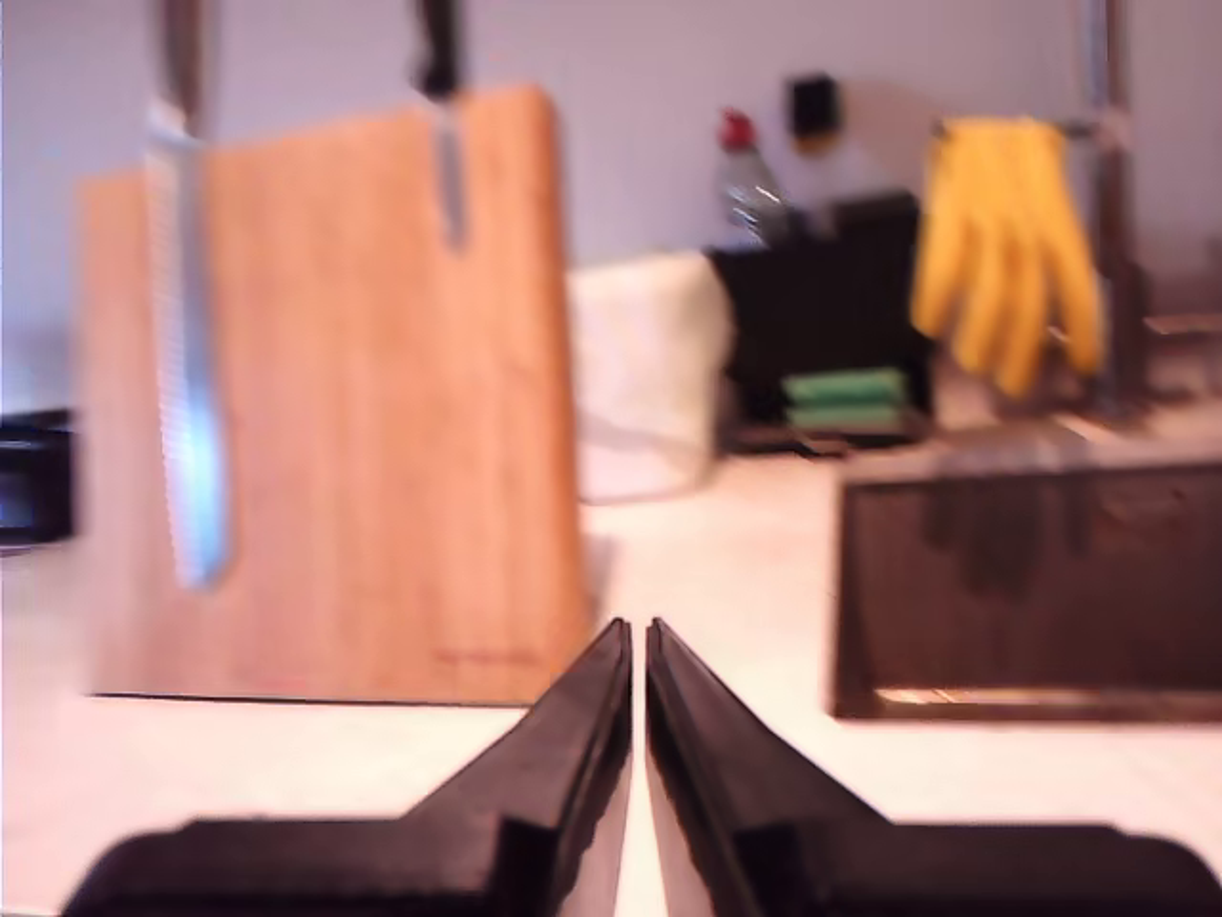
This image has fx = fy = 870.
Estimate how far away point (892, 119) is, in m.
0.740
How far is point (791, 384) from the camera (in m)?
0.725
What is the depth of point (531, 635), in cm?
38.2
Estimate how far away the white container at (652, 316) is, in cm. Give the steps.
Real size ≈ 17.7 cm
Edges: (648, 259), (661, 495)
Apparent size = √((661 - 648)² + (495 - 259)²) = 236 px
Distance from the camera = focal length × real size / apparent size = 870 × 17.7 / 236 = 65.2 cm
